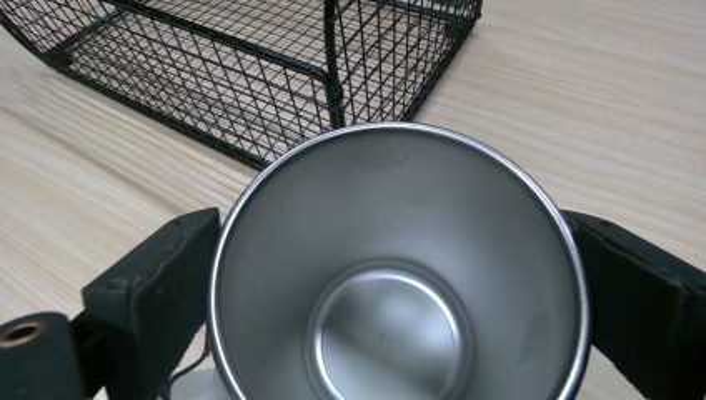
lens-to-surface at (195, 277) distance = 0.075 metres
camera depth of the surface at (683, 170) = 0.216 metres
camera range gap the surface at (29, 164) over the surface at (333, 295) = 0.154 metres
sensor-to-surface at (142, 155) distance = 0.255 metres
